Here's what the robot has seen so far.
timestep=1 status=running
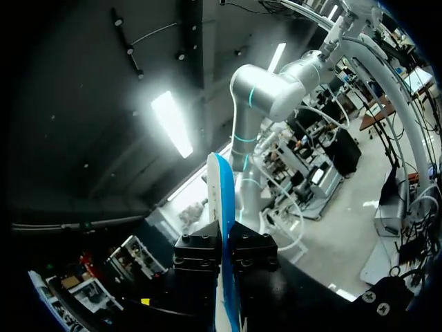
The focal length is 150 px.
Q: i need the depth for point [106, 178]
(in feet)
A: 8.2 ft
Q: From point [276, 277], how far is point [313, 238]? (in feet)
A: 5.5 ft
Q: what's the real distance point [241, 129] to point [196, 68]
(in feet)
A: 9.2 ft
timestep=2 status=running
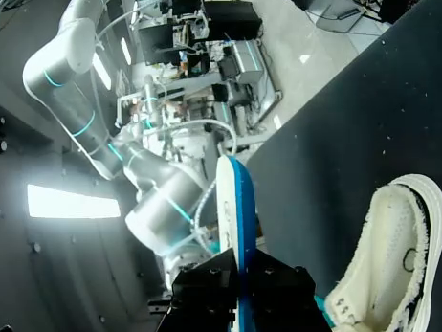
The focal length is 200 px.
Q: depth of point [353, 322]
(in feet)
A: 0.5 ft
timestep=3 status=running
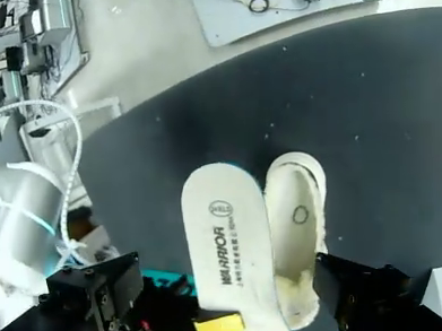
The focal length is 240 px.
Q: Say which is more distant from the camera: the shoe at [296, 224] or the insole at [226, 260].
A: the shoe
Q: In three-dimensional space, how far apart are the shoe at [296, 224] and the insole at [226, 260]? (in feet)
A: 0.6 ft
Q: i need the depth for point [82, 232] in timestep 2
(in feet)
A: 10.3 ft
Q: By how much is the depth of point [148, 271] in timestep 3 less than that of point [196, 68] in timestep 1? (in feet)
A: 5.9 ft
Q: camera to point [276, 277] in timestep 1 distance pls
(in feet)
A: 0.2 ft
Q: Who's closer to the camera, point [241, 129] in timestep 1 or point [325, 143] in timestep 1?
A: point [241, 129] in timestep 1
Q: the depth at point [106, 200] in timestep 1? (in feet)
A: 10.4 ft
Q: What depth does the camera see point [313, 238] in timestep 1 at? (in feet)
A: 4.2 ft
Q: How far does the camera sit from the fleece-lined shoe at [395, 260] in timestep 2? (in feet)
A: 0.4 ft
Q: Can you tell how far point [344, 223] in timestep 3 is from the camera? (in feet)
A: 1.0 ft
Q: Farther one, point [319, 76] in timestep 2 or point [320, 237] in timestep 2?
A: point [319, 76] in timestep 2
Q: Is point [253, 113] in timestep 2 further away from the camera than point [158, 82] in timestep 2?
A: yes
